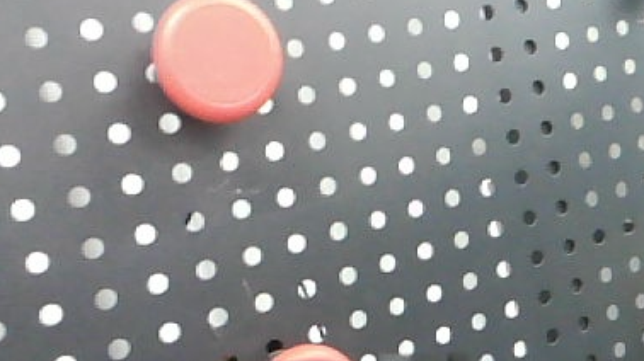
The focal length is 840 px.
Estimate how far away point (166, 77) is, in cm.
24.5
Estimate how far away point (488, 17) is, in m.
0.324
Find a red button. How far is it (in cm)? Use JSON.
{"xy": [218, 60], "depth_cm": 25.1}
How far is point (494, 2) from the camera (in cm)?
32.1
